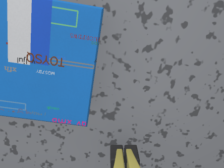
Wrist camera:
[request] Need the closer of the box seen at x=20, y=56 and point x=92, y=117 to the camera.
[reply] the box seen at x=20, y=56
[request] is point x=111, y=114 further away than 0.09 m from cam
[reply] yes
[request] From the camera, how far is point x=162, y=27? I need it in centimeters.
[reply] 11.4 cm
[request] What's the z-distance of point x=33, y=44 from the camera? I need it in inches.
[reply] 3.6 in
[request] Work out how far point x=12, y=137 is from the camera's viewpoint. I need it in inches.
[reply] 5.3 in
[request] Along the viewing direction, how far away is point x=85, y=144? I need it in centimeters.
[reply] 13.9 cm
